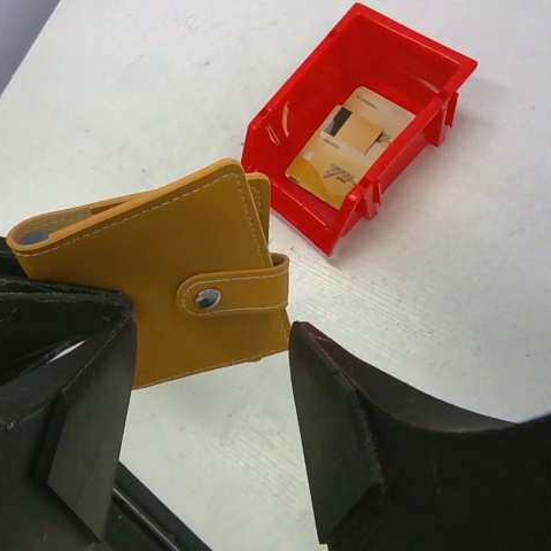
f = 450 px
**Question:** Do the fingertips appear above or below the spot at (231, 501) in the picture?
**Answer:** Above.

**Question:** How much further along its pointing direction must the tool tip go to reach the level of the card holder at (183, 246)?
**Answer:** Approx. 0.7 in.

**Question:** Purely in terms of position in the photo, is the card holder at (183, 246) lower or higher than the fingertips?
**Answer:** Higher.

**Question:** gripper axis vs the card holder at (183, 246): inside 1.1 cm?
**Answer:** Nope.

